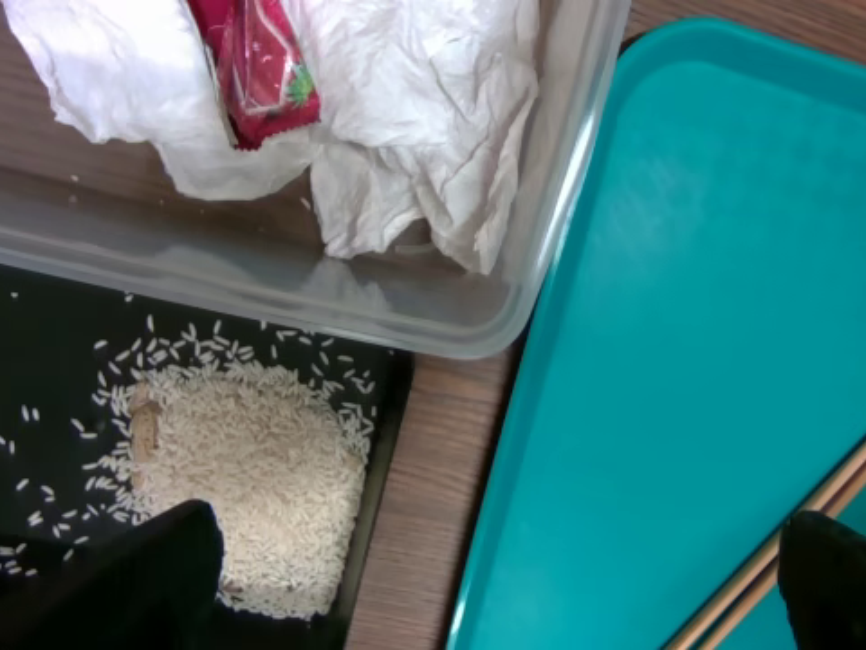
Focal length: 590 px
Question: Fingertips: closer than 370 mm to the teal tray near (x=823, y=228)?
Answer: yes

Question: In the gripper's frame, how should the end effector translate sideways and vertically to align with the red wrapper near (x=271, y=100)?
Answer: 87 mm left, then 52 mm up

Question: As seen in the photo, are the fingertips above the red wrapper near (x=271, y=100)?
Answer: no

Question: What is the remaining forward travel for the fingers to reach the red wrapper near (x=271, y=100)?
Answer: 163 mm

